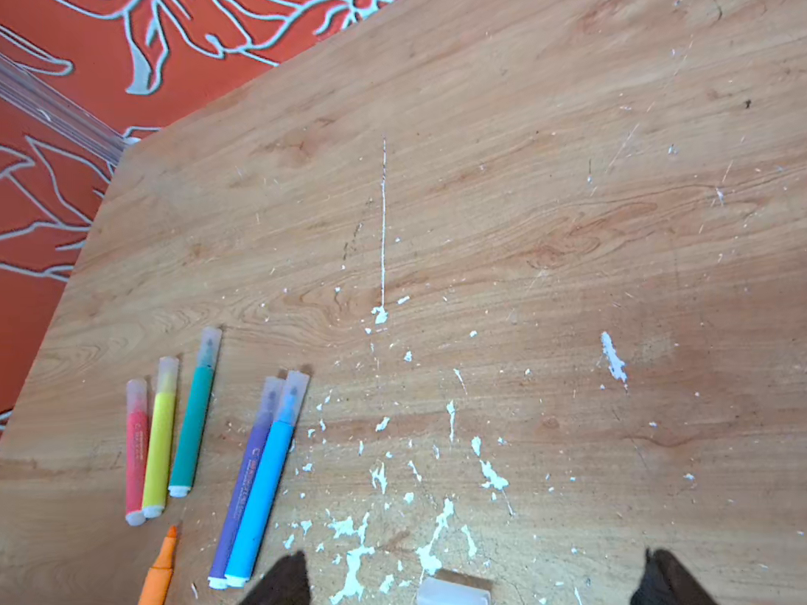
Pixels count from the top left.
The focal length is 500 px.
Question: Trimming the picture strip by strip from its bottom, does the orange pen at (160, 574) survive longer than the purple pen at (273, 390)?
Answer: No

Question: If the picture loses rows of pixels from its top, does the purple pen at (273, 390) outlast the orange pen at (160, 574)?
Answer: No

